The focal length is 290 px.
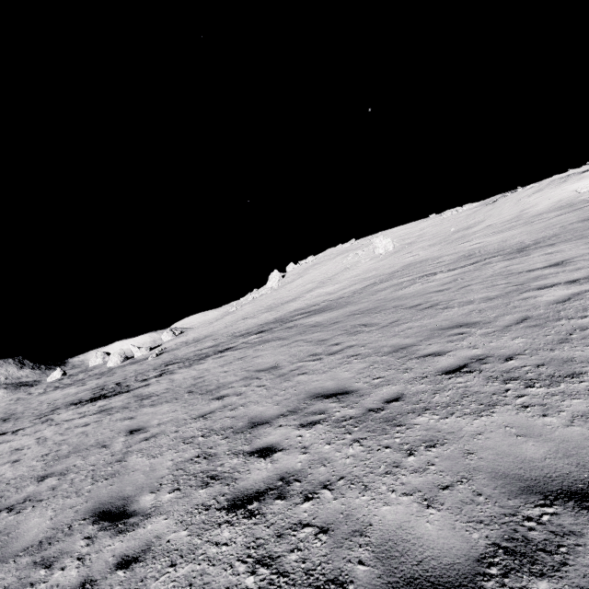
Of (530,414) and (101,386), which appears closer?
(530,414)

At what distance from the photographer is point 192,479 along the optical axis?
4559mm

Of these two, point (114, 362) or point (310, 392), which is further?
point (114, 362)

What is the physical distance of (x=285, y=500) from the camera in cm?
346

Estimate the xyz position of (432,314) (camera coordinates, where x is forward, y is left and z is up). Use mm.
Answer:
(9820, -4588, -660)

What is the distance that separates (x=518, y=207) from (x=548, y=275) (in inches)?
1129

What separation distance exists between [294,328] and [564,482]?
14.7 metres

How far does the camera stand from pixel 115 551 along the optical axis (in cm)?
353

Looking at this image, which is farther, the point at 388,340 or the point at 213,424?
the point at 388,340

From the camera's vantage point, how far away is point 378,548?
99.1 inches

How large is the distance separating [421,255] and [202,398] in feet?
89.8

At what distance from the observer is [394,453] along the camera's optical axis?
3.66 m

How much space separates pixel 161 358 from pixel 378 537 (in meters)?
30.8

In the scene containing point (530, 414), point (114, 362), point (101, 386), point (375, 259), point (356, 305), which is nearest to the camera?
point (530, 414)

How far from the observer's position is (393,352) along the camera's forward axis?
7461 millimetres

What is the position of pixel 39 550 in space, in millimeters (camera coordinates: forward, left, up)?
(4035, 3499, -3512)

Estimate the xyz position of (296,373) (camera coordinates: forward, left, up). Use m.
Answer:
(8.36, -0.07, -2.23)

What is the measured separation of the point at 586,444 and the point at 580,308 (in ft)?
16.0

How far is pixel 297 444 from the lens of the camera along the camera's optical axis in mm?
4578

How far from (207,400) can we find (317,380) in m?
3.50

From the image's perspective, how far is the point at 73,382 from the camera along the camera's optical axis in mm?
40094

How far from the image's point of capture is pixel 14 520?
514 cm

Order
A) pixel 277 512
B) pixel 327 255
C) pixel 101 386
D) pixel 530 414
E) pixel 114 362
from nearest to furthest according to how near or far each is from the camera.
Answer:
pixel 277 512 < pixel 530 414 < pixel 101 386 < pixel 114 362 < pixel 327 255
